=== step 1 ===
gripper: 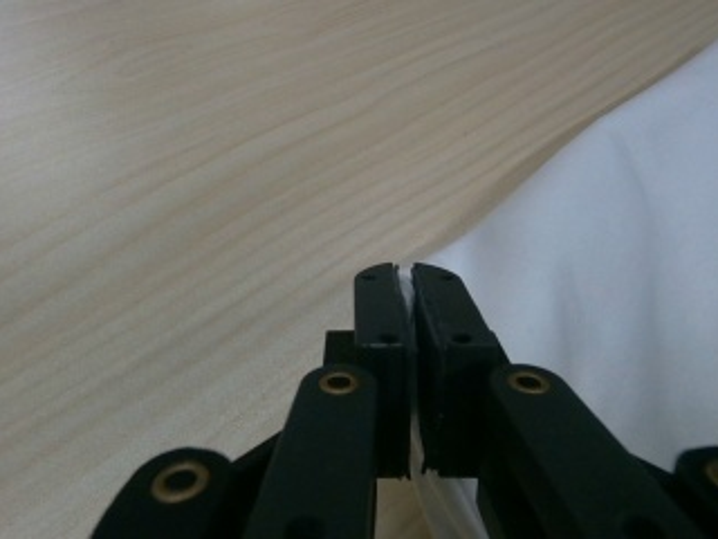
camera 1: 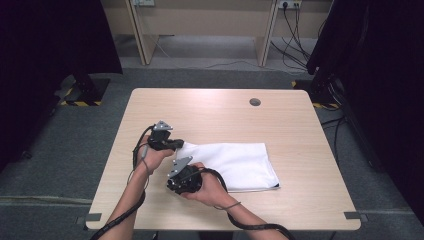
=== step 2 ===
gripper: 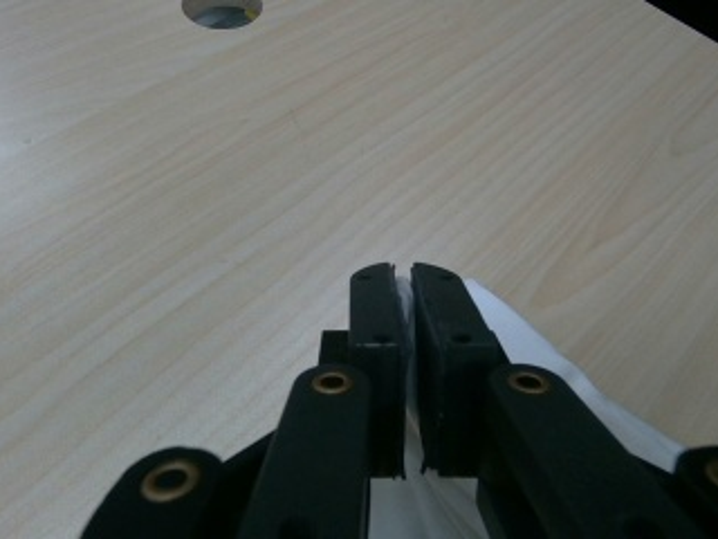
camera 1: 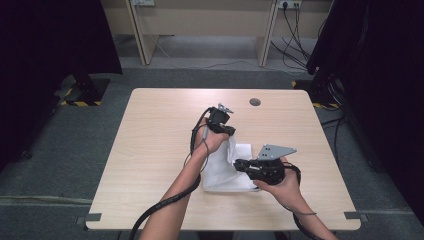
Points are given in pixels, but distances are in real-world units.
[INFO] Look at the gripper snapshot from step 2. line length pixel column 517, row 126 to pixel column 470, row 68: 5.2 cm
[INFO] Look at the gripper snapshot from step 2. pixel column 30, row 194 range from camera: 22.7 cm
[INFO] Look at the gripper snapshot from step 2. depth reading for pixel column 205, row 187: 23.9 cm
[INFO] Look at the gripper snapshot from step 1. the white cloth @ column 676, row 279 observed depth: 17.7 cm
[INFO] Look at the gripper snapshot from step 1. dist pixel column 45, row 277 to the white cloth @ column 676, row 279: 21.8 cm
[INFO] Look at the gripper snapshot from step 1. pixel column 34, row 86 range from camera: 19.9 cm
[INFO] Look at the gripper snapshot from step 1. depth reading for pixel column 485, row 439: 7.6 cm
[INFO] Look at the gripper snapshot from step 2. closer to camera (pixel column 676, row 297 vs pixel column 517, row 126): pixel column 676, row 297
